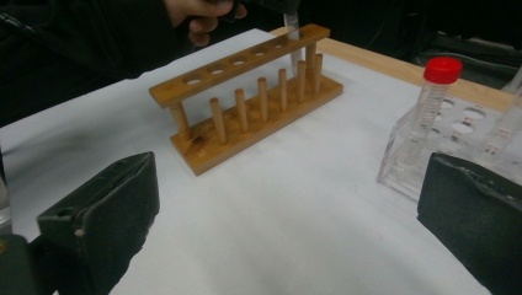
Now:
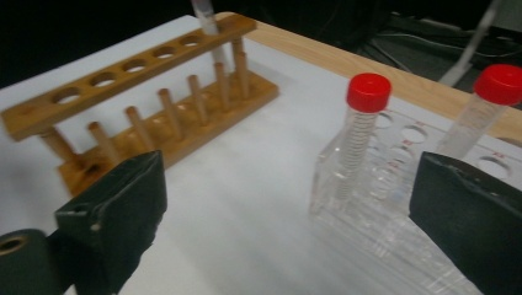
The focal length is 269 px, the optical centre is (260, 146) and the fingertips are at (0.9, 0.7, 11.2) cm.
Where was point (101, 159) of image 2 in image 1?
[203, 132]
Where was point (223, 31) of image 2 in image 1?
[302, 37]
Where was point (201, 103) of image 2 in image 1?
[285, 93]
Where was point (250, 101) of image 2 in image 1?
[320, 96]
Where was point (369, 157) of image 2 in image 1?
[435, 129]
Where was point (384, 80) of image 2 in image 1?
[456, 61]
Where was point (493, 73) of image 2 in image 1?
out of view
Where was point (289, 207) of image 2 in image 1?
[359, 176]
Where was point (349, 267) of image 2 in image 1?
[414, 222]
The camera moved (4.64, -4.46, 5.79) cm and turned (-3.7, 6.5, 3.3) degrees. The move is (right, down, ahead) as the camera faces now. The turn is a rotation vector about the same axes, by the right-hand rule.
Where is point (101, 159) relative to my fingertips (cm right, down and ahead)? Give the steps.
In image 1: (203, 132)
Lens distortion: small
Without the rotation = (203, 132) rotated by (3.7, -6.5, -3.3) degrees = (169, 118)
Parallax in x = 169 - 101 = 68 px
Pixels from centre = 169 - 260 = -91 px
Depth = (focal length * move right - pixels from centre * move ahead) / parallax = (269 * 4.64 - (-91) * 5.79) / 68 = (1248.16 - (-526.89)) / 68 = 1775.05 / 68 = 26.1 cm
Right of the camera = (x - centre x) * depth / focal length = (101 - 260) * 26.1 / 269 = -15.4 cm
Down from the camera = (y - centre y) * depth / focal length = (159 - 146) * 26.1 / 269 = 1.3 cm
Offset = (right, down, depth) - fingertips = (-15.4, 1.3, 26.1) - (0.9, 0.7, 11.2) = (-16.3, 0.6, 14.9) cm
Would closing now pinch that exact spot? no
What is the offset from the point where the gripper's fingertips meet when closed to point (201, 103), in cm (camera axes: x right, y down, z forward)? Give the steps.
In image 1: (285, 93)
Lens distortion: small
Without the rotation = (285, 93) rotated by (3.7, -6.5, -3.3) degrees = (251, 74)
Parallax in x = 251 - 201 = 50 px
Pixels from centre = 251 - 260 = -9 px
Depth = (focal length * move right - pixels from centre * move ahead) / parallax = (269 * 4.64 - (-9) * 5.79) / 50 = (1248.16 - (-52.11)) / 50 = 1300.27 / 50 = 26.0 cm
Right of the camera = (x - centre x) * depth / focal length = (201 - 260) * 26.0 / 269 = -5.7 cm
Down from the camera = (y - centre y) * depth / focal length = (103 - 146) * 26.0 / 269 = -4.2 cm
Offset = (right, down, depth) - fingertips = (-5.7, -4.2, 26.0) - (0.9, 0.7, 11.2) = (-6.6, -4.9, 14.8) cm
Would closing now pinch that exact spot? no
